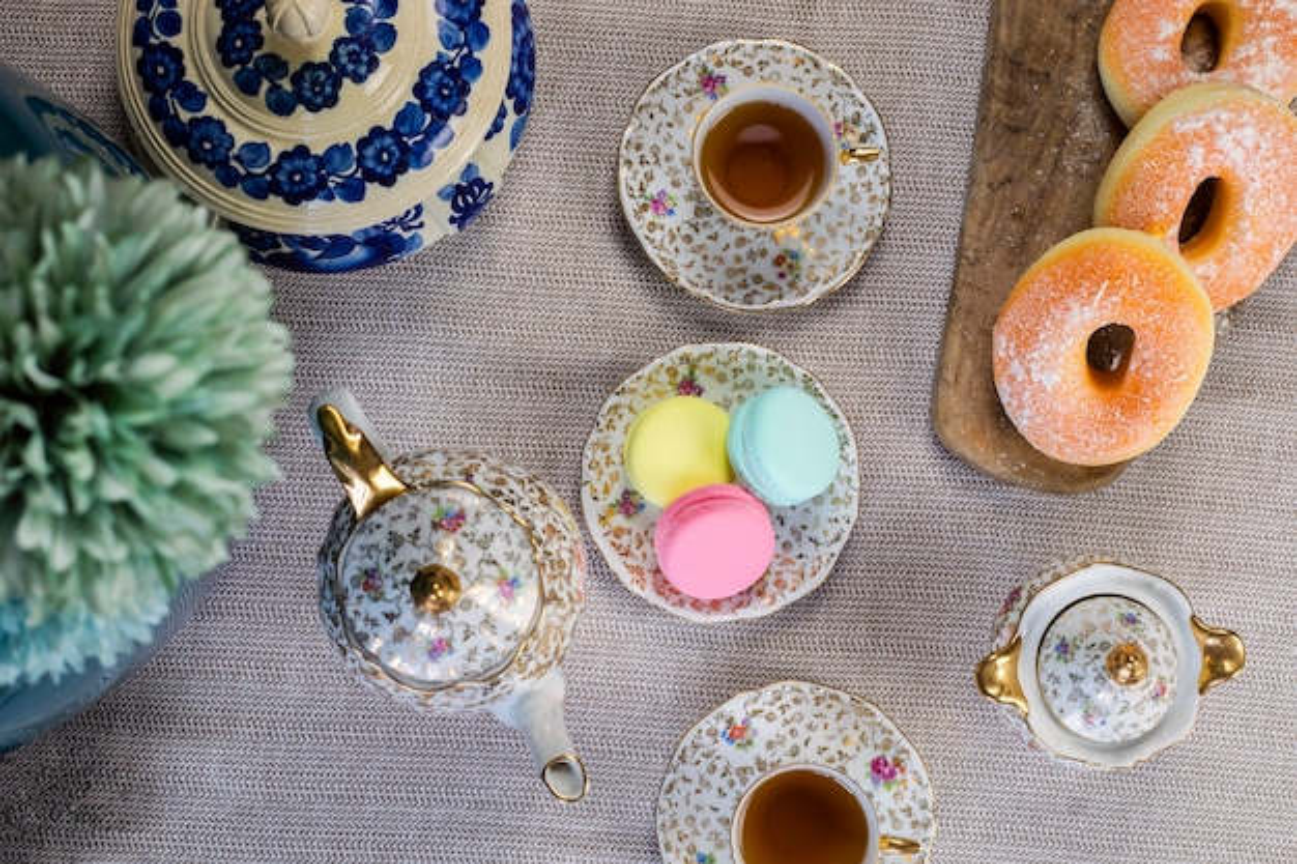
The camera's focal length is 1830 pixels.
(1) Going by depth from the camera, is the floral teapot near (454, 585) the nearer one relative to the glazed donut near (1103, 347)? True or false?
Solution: true
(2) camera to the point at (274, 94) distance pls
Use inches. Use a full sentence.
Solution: The point at (274, 94) appears at a camera distance of 25.4 inches.
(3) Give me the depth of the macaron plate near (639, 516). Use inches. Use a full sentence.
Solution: In camera coordinates, the macaron plate near (639, 516) has a depth of 30.2 inches.
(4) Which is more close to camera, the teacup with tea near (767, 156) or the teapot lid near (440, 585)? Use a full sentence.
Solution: Comparing how far the teacup with tea near (767, 156) and the teapot lid near (440, 585) are from the camera, the nearer is the teapot lid.
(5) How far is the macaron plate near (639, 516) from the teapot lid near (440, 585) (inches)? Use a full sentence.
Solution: The straight-line distance between the macaron plate near (639, 516) and the teapot lid near (440, 585) is 5.8 inches.
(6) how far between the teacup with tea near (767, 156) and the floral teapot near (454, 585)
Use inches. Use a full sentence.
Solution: A string stretched from the teacup with tea near (767, 156) to the floral teapot near (454, 585) would measure 9.9 inches.
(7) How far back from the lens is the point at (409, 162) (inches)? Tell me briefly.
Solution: The point at (409, 162) sits 26.2 inches from the camera.
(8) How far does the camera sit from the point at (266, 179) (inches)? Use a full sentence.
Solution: The distance between the lens and the point at (266, 179) is 26.1 inches.
